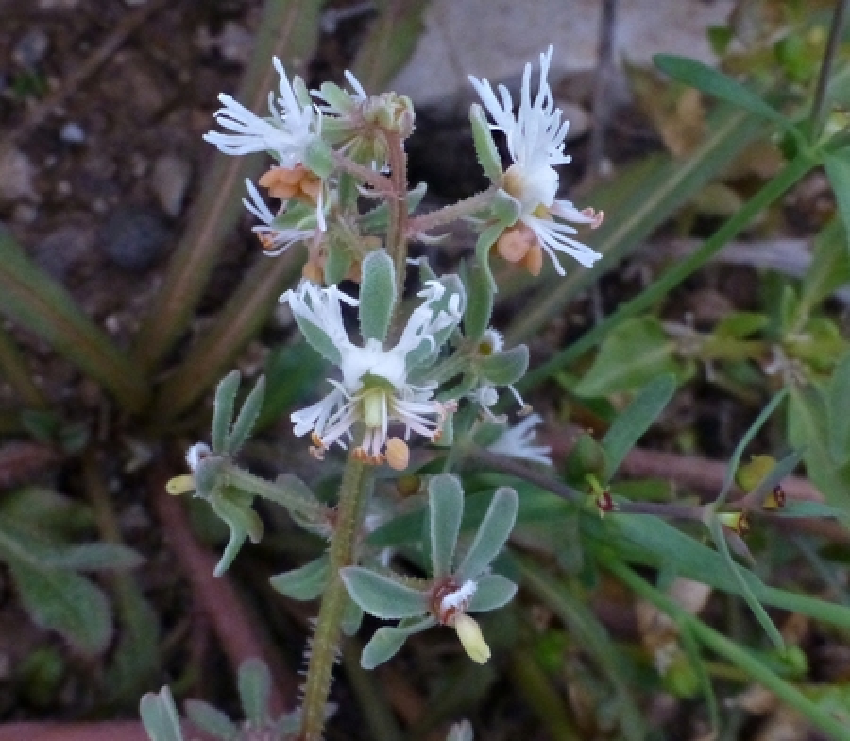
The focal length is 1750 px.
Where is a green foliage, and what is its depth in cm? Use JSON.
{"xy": [376, 295], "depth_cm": 9.8}
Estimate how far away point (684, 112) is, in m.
0.163
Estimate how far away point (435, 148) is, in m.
0.177
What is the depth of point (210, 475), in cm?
11.1
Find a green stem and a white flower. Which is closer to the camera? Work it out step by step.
Green stem: at (680, 269), depth ≈ 13.4 cm
White flower: at (537, 172), depth ≈ 10.2 cm
Compare the depths: 10.2 < 13.4
Answer: white flower
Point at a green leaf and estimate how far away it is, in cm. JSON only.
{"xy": [718, 86], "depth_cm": 12.5}
